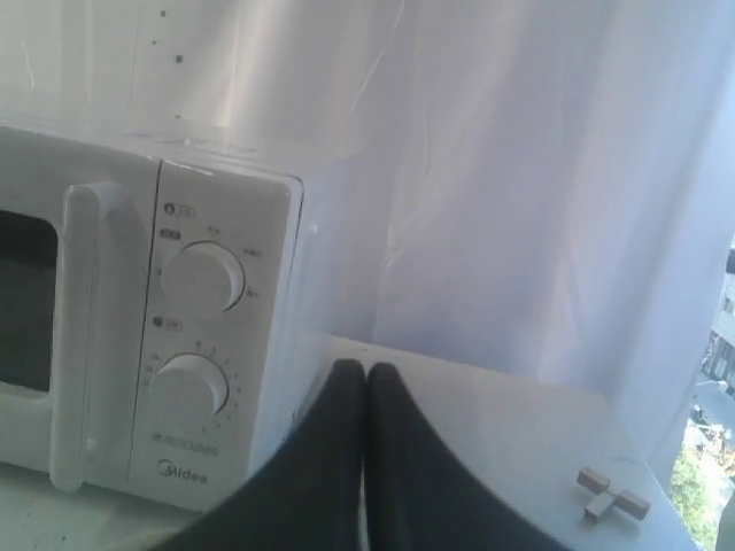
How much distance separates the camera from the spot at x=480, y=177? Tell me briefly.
Around 75.6 cm.
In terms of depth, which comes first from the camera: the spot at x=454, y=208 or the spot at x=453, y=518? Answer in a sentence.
It's the spot at x=453, y=518.
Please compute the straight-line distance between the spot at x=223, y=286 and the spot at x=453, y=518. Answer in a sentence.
It comes to 28.7 cm.
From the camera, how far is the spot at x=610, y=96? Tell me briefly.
71.1 cm.
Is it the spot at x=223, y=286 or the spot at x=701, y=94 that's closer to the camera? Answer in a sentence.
That's the spot at x=223, y=286.
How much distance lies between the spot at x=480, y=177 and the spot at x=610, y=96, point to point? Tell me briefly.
approx 18.4 cm
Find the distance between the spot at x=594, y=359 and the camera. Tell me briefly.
Maybe 78.7 cm.
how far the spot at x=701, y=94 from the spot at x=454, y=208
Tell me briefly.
Roughly 32.5 cm in a straight line.
